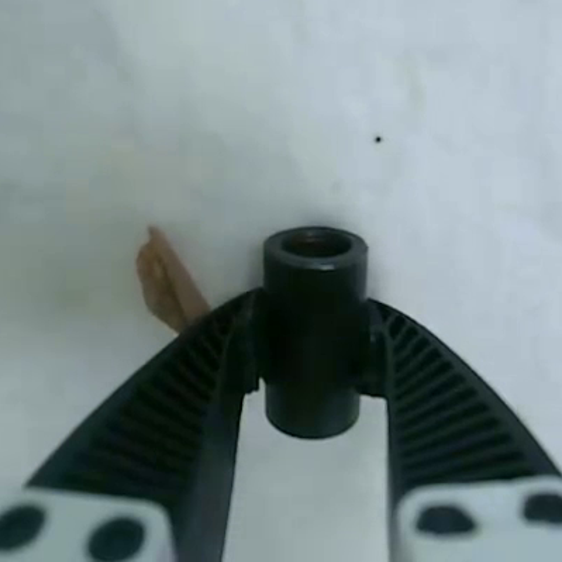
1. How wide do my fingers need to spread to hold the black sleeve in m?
0.017 metres
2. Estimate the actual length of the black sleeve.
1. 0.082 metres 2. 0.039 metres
2. 0.039 metres
